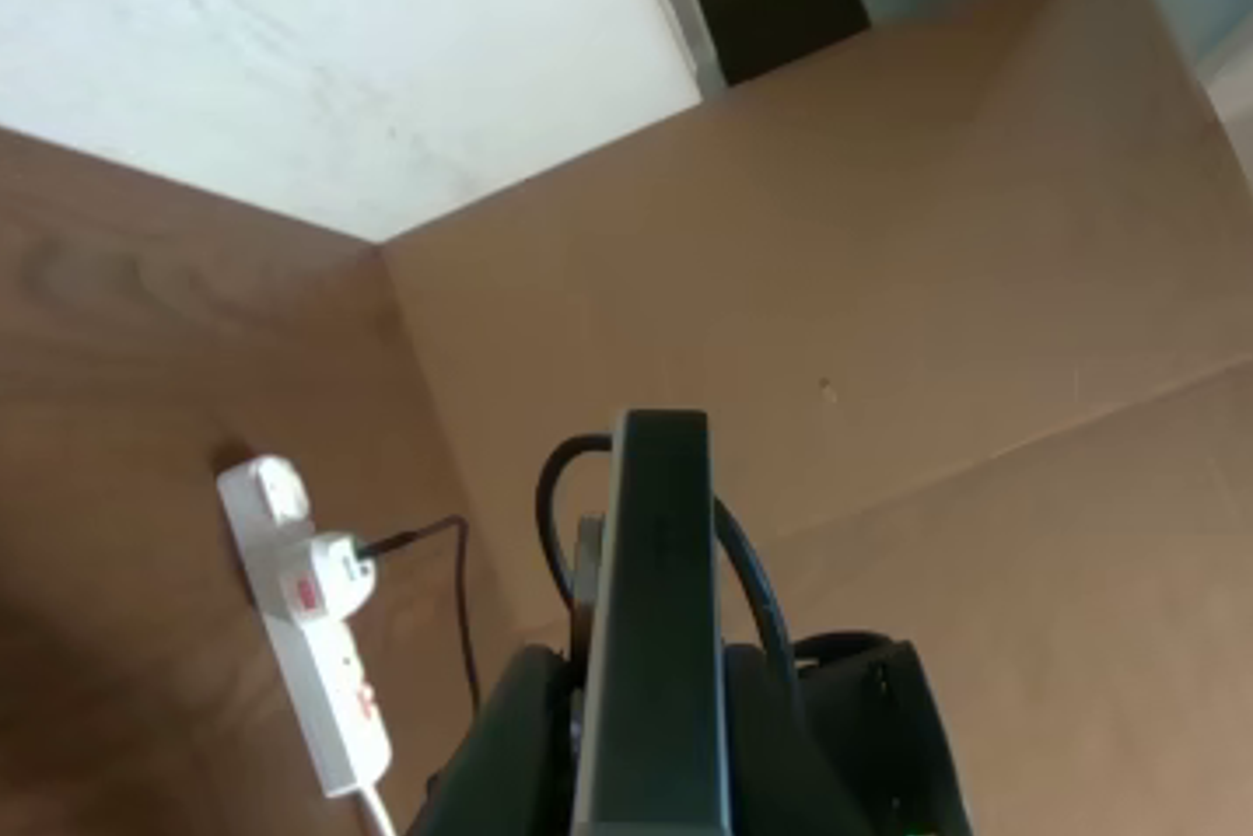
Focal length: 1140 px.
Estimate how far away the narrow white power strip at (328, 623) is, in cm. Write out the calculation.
True size ≈ 20.9 cm
Endpoints: (266, 454), (383, 773)
Apparent size = √((383 − 266)² + (773 − 454)²) = 340 px
Distance from the camera = focal length × true size ÷ apparent size = 1140 × 20.9 ÷ 340 = 70.1 cm
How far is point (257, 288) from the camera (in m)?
0.857
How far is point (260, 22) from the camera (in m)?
0.624
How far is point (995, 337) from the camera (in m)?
1.014
